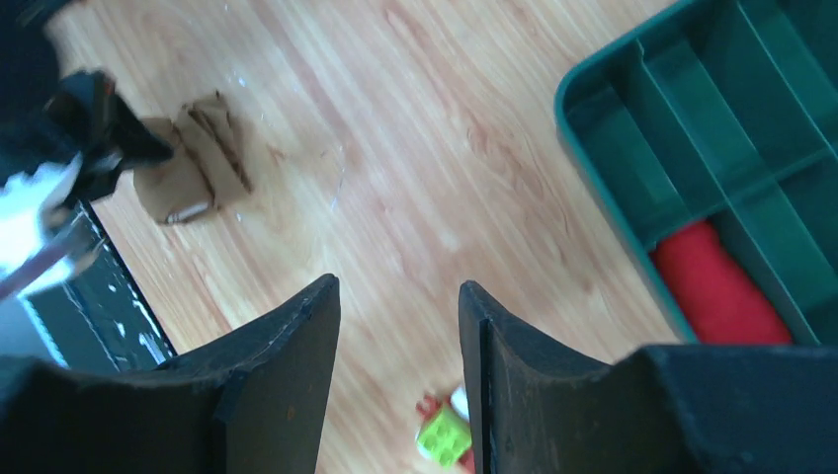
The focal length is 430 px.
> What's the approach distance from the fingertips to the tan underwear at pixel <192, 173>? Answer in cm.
20.7
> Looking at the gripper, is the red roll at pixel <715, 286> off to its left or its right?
right
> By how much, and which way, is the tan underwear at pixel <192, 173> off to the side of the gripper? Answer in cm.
left: 19.8
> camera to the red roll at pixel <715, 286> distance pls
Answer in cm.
27.5
